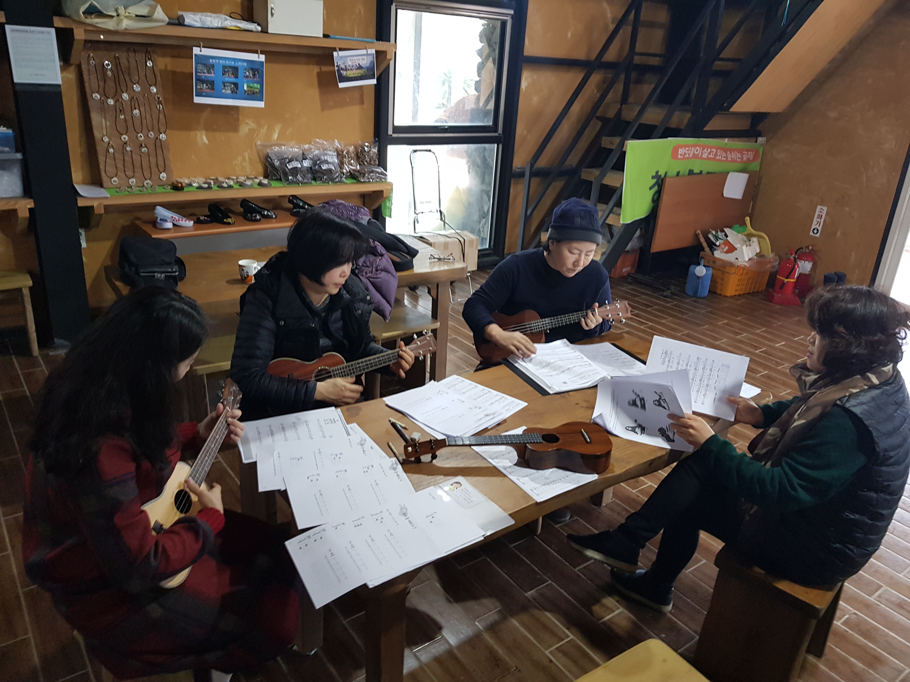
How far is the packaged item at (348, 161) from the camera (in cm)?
484.3
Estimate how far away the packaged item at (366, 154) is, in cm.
491.9
